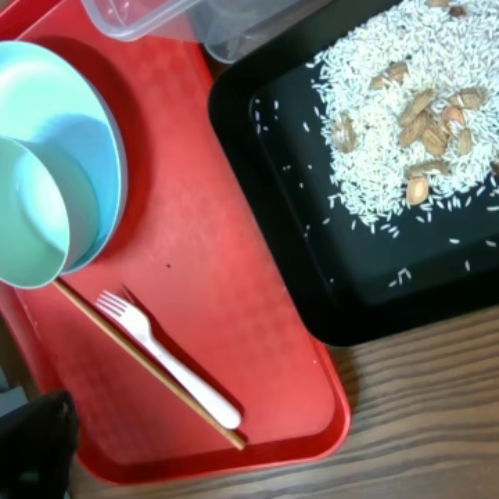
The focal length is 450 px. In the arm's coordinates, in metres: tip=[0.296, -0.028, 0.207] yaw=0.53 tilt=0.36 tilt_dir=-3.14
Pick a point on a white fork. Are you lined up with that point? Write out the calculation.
White fork: at (119, 309)
Where the gripper would land: (395, 224)
Offset right in the image ≈ -0.226 m
Offset up in the image ≈ -0.090 m
Image right, in the arm's axes = (cos(yaw), sin(yaw)) = (cos(0.53), sin(0.53)) = (0.863, 0.506)
Image up, in the arm's axes = (-sin(yaw), cos(yaw)) = (-0.506, 0.863)
Move = offset right · image right + offset up · image up = -0.226 · (0.863, 0.506) + (-0.090) · (-0.506, 0.863) = (-0.149, -0.192) m
Goal = tip + move = (0.296, -0.028) + (-0.149, -0.192) = (0.147, -0.220) m
Length of the move = √((-0.149)² + (-0.192)²) = 0.243 m
Lined up (within 0.02 m)? 0.243 ≥ 0.02, so no
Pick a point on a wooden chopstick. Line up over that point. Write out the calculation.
Wooden chopstick: at (155, 369)
Where the gripper would land: (395, 224)
Offset right in the image ≈ -0.194 m
Offset up in the image ≈ -0.141 m
Image right, in the arm's axes = (cos(yaw), sin(yaw)) = (cos(0.53), sin(0.53)) = (0.863, 0.506)
Image up, in the arm's axes = (-sin(yaw), cos(yaw)) = (-0.506, 0.863)
Move = offset right · image right + offset up · image up = -0.194 · (0.863, 0.506) + (-0.141) · (-0.506, 0.863) = (-0.096, -0.220) m
Goal = tip + move = (0.296, -0.028) + (-0.096, -0.220) = (0.200, -0.248) m
Length of the move = √((-0.096)² + (-0.220)²) = 0.240 m
Lined up already (within 0.02 m)? 0.240 ≥ 0.02, so no
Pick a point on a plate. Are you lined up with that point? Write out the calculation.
Plate: at (24, 97)
Where the gripper would land: (395, 224)
Offset right in the image ≈ -0.298 m
Offset up in the image ≈ 0.084 m
Image right, in the arm's axes = (cos(yaw), sin(yaw)) = (cos(0.53), sin(0.53)) = (0.863, 0.506)
Image up, in the arm's axes = (-sin(yaw), cos(yaw)) = (-0.506, 0.863)
Move = offset right · image right + offset up · image up = -0.298 · (0.863, 0.506) + 0.084 · (-0.506, 0.863) = (-0.300, -0.078) m
Goal = tip + move = (0.296, -0.028) + (-0.300, -0.078) = (-0.004, -0.106) m
Length of the move = √((-0.300)² + (-0.078)²) = 0.310 m
Lined up (within 0.02 m)? 0.310 ≥ 0.02, so no
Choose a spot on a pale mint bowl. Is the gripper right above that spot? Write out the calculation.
Pale mint bowl: at (24, 198)
Where the gripper would land: (395, 224)
Offset right in the image ≈ -0.315 m
Offset up in the image ≈ 0.002 m
Image right, in the arm's axes = (cos(yaw), sin(yaw)) = (cos(0.53), sin(0.53)) = (0.863, 0.506)
Image up, in the arm's axes = (-sin(yaw), cos(yaw)) = (-0.506, 0.863)
Move = offset right · image right + offset up · image up = -0.315 · (0.863, 0.506) + 0.002 · (-0.506, 0.863) = (-0.273, -0.158) m
Goal = tip + move = (0.296, -0.028) + (-0.273, -0.158) = (0.023, -0.186) m
Length of the move = √((-0.273)² + (-0.158)²) = 0.315 m
Lined up (within 0.02 m)? 0.315 ≥ 0.02, so no
